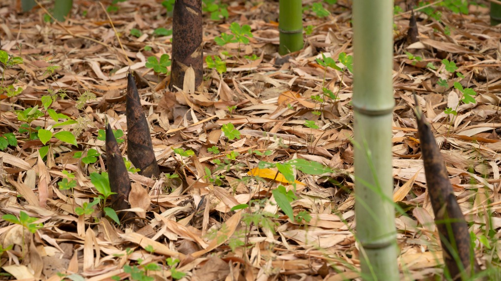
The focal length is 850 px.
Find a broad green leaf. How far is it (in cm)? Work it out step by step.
Position in the image: (310, 167)
Opposite edges: (289, 162), (333, 171)
Apparent span = √((333 - 289)² + (171 - 162)²) = 45 px
Real span ≈ 9.2 cm
Distance from the camera = focal length × real span / apparent span = 850 × 9.2 / 45 = 173.8 cm
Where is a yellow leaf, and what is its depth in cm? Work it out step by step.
Position in the image: (271, 175)
Opposite edges: (250, 170), (305, 184)
Apparent span = √((305 - 250)² + (184 - 170)²) = 57 px
Real span ≈ 13.0 cm
Distance from the camera = focal length × real span / apparent span = 850 × 13.0 / 57 = 193.9 cm
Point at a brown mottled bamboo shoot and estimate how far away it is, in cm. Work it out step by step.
Position in the image: (139, 133)
Opposite edges: (128, 73), (147, 176)
Apparent span = √((147 - 128)² + (176 - 73)²) = 105 px
Real span ≈ 23.8 cm
Distance from the camera = focal length × real span / apparent span = 850 × 23.8 / 105 = 192.7 cm
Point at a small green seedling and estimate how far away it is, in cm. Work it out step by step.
Position in the image: (24, 221)
Opposite edges: (2, 215), (42, 226)
Apparent span = √((42 - 2)² + (226 - 215)²) = 41 px
Real span ≈ 8.2 cm
Distance from the camera = focal length × real span / apparent span = 850 × 8.2 / 41 = 170.0 cm
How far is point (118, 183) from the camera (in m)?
1.78
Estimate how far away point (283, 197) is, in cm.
173.4
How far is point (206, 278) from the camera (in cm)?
166.2
